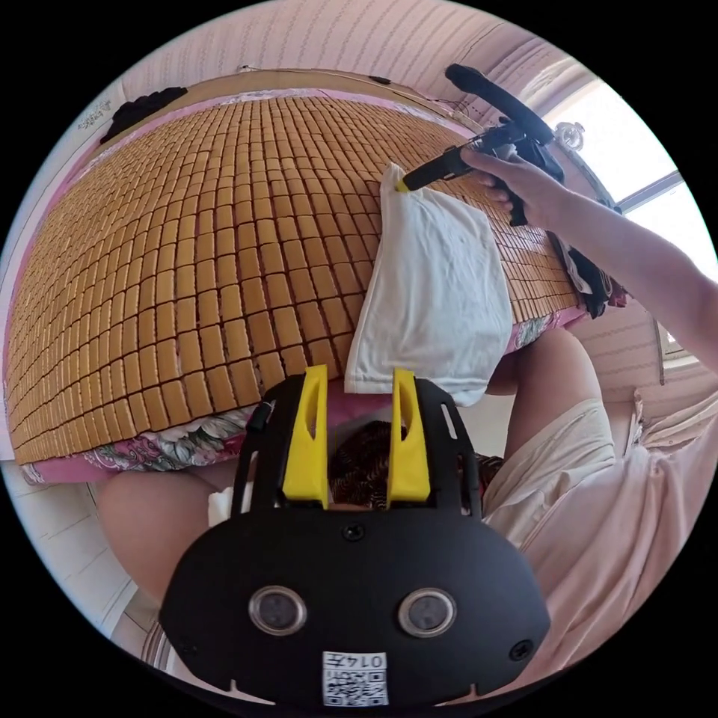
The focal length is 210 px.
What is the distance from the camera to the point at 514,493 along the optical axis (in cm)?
20.7

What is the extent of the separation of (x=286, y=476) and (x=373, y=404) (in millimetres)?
187

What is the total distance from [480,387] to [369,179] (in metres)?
0.383

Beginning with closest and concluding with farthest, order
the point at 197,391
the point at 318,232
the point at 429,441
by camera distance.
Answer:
the point at 429,441, the point at 197,391, the point at 318,232

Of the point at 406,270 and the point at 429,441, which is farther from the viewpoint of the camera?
the point at 406,270

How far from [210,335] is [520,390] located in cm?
52.5

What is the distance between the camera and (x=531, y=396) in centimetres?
32.3

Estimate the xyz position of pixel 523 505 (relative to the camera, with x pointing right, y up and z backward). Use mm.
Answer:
(197, -171, -178)

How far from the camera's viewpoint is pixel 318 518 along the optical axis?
0.048 meters

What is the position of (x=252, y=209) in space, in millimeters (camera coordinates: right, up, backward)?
(-142, 201, -204)

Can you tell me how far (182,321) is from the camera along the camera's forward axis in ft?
0.544

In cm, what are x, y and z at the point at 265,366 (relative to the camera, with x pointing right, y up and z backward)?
(-9.2, -0.1, -18.7)

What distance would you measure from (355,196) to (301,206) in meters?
0.088

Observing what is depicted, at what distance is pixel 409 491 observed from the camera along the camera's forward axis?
0.199 ft

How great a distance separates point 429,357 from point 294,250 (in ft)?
0.653

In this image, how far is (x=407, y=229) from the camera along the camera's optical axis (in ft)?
0.861

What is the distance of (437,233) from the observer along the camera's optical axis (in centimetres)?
27.7

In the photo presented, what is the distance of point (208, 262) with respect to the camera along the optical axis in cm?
18.1

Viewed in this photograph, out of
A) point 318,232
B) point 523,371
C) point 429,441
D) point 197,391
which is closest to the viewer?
point 429,441

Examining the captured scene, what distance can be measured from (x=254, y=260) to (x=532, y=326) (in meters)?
0.504

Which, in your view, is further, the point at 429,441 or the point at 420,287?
the point at 420,287

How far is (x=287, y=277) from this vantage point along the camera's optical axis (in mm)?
207

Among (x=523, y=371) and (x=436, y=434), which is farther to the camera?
(x=523, y=371)
